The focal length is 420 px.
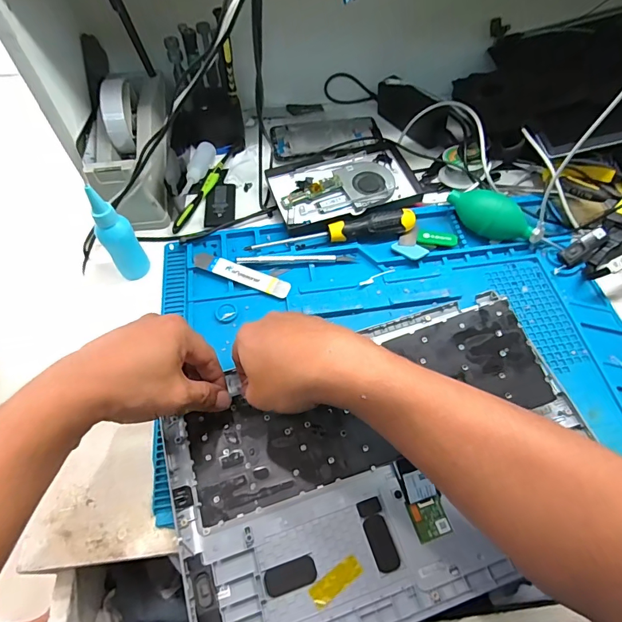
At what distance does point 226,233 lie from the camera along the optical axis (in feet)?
1.654

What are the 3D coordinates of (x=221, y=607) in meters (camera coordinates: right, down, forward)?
(-0.066, 0.220, 0.310)

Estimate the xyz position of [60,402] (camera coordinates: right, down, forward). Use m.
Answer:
(-0.157, 0.057, 0.261)

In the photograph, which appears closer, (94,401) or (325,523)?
(94,401)

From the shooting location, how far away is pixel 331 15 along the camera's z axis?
1.916 ft

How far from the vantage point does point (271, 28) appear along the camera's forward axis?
582 millimetres

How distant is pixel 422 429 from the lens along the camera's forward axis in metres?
0.251

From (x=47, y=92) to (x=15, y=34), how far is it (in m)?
0.054

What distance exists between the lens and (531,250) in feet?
1.594

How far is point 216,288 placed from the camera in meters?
0.463

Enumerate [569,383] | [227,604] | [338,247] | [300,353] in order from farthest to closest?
1. [338,247]
2. [569,383]
3. [227,604]
4. [300,353]

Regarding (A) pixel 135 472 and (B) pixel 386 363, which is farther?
(A) pixel 135 472

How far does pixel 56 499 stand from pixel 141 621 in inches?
5.43

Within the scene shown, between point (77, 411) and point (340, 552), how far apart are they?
0.223m

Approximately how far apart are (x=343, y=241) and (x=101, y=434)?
0.321m

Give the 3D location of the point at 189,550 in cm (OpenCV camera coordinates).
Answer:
(-9.5, 18.9, 32.9)

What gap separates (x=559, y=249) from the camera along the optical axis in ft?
1.578

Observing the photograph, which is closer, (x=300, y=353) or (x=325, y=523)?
(x=300, y=353)

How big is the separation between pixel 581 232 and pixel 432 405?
0.376m

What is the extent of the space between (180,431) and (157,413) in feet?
0.265

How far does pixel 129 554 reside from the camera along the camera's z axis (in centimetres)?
33.6

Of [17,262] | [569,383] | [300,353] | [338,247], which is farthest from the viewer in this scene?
[17,262]

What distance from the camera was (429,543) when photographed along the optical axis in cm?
33.1
